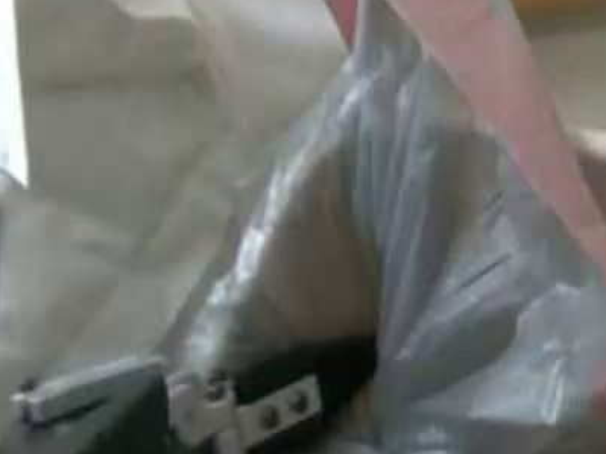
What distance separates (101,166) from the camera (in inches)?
17.77

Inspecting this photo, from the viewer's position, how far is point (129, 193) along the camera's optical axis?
0.47m

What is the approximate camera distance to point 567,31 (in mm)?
418

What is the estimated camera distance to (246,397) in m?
0.22

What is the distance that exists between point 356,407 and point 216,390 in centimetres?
4.4

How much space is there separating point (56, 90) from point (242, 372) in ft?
0.77

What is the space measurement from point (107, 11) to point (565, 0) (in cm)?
25.0

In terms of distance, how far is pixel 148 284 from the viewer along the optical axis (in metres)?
0.48

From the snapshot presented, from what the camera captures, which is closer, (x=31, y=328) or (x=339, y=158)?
(x=339, y=158)

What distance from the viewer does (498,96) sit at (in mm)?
164

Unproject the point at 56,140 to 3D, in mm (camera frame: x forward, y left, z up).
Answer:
(427, 131, 34)

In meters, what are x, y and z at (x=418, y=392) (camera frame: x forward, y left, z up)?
(0.201, -0.032, -0.034)

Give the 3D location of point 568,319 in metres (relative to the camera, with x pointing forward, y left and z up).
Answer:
(0.160, -0.060, -0.016)

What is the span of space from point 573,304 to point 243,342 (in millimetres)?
100

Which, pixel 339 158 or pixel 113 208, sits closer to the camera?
pixel 339 158

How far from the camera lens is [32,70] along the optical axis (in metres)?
0.39

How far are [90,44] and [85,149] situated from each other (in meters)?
0.05

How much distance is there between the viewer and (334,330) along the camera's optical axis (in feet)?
0.75

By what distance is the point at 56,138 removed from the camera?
42.6 centimetres

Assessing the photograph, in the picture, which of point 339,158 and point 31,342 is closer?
point 339,158
